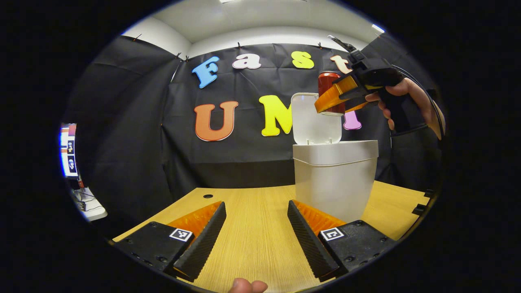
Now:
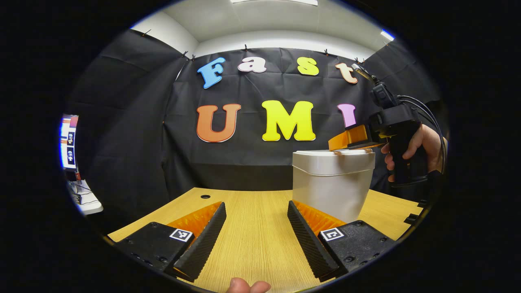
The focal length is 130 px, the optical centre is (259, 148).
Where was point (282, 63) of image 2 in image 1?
[276, 58]
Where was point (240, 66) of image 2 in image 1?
[234, 64]
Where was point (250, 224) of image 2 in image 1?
[254, 221]
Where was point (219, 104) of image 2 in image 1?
[216, 103]
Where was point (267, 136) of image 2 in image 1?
[266, 132]
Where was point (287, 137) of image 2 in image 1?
[287, 131]
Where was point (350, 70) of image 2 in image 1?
[345, 62]
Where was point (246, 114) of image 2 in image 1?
[244, 111]
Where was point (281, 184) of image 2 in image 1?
[283, 179]
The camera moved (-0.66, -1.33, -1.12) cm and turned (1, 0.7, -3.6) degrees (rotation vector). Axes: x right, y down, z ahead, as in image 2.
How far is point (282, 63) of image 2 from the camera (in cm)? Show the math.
Match in image 1: (276, 58)
Lens distortion: too large to triangulate
Depth by eye ≈ 78.6 cm
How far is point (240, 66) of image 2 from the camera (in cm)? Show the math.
Match in image 1: (234, 64)
Lens distortion: too large to triangulate
Depth by eye ≈ 79.4 cm
